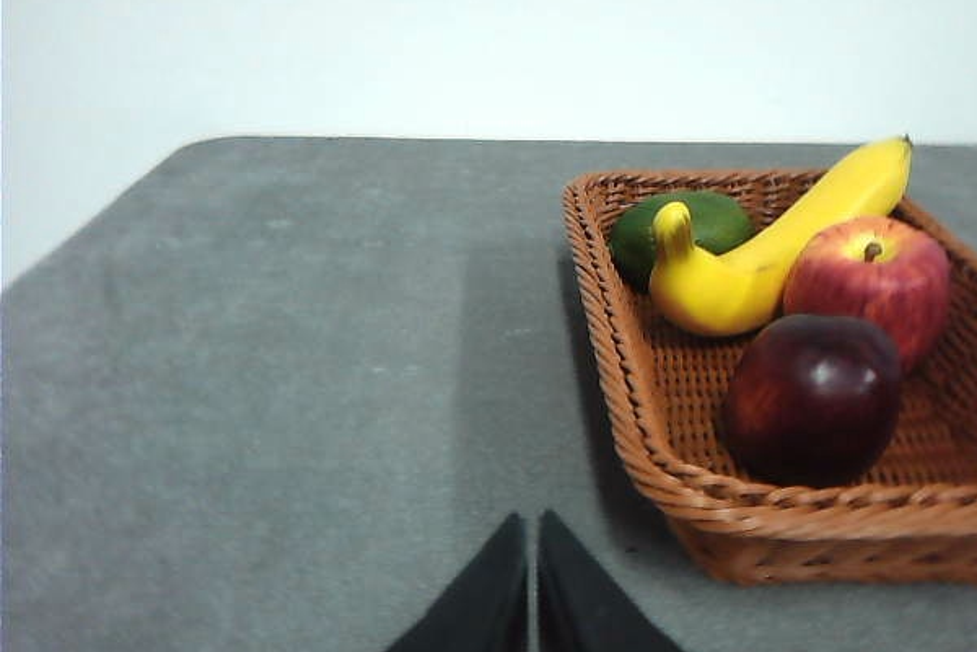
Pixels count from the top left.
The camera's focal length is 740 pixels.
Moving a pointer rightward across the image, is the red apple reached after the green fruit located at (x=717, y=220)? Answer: yes
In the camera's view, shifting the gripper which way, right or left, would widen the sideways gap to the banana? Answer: left
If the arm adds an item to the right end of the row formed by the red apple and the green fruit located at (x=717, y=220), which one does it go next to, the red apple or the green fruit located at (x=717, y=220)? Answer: the red apple
